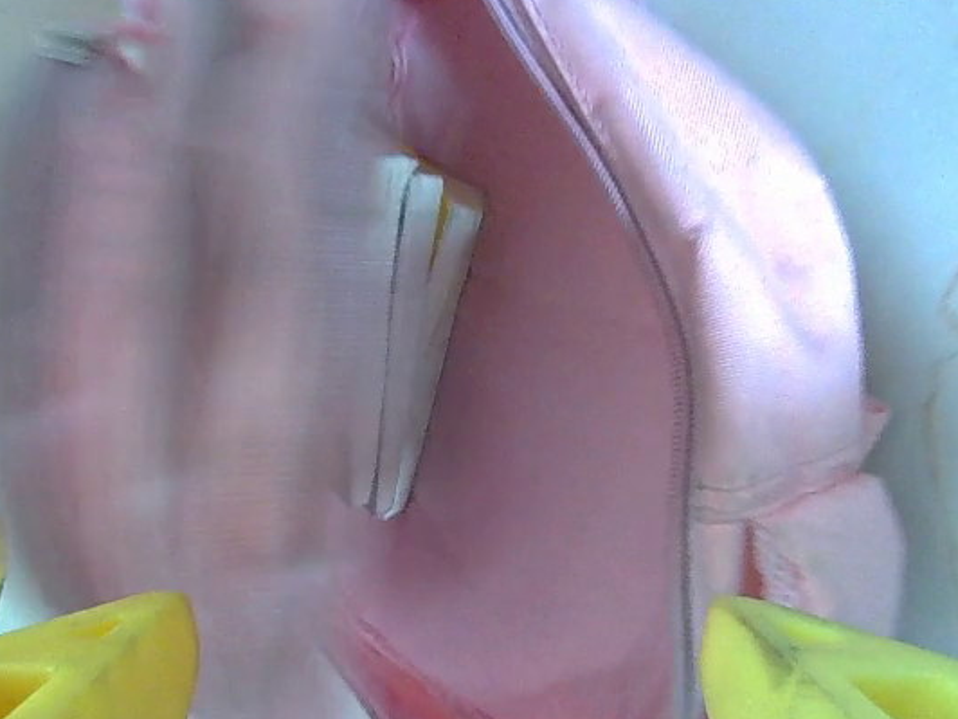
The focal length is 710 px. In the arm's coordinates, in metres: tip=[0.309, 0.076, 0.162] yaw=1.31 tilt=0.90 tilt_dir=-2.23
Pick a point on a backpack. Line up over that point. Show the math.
Backpack: at (605, 429)
Where the gripper would land: (755, 496)
Gap right in the picture ≈ -0.070 m
Gap up in the picture ≈ -0.005 m, after correcting for the viewing angle (in raw pixels, the point is above the landing spot)
Picture right, in the arm's axes = (cos(yaw), sin(yaw)) = (cos(1.31), sin(1.31)) = (0.258, 0.966)
Picture up, in the arm's axes = (-sin(yaw), cos(yaw)) = (-0.966, 0.258)
Move = gap right × picture right + gap up × picture up = -0.070 × (0.258, 0.966) + (-0.005) × (-0.966, 0.258) = (-0.013, -0.069) m
Target = tip + move = (0.309, 0.076) + (-0.013, -0.069) = (0.296, 0.007) m
Length of the move = √((-0.013)² + (-0.069)²) = 0.070 m
Lined up to begin with (within 0.02 m)? 0.070 ≥ 0.02, so no
